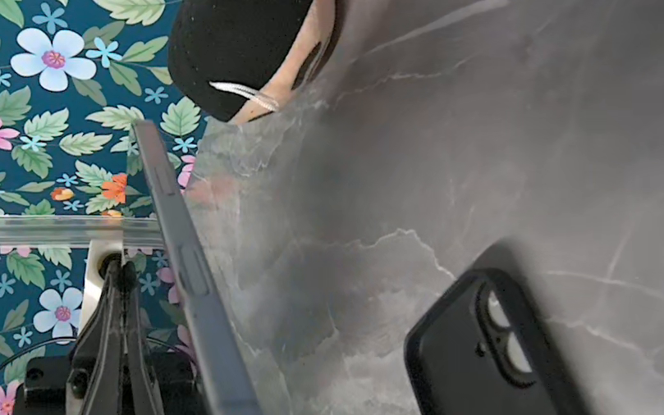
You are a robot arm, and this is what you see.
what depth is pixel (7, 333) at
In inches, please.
29.4
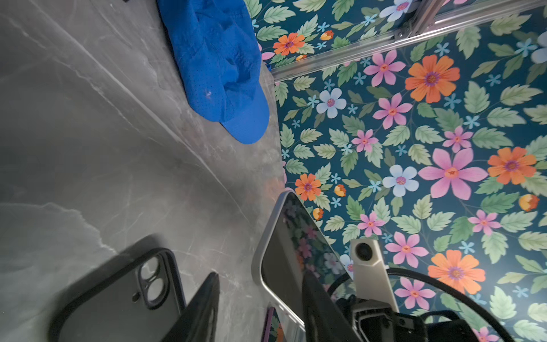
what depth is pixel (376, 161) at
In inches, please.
22.9
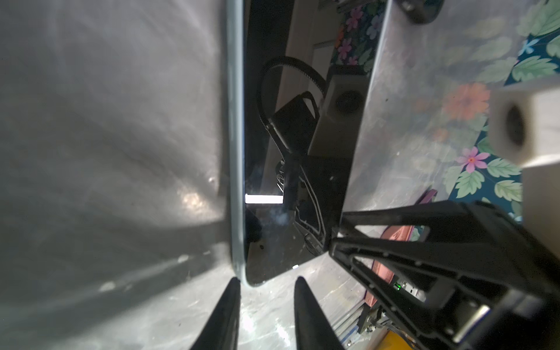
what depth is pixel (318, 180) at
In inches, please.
4.7
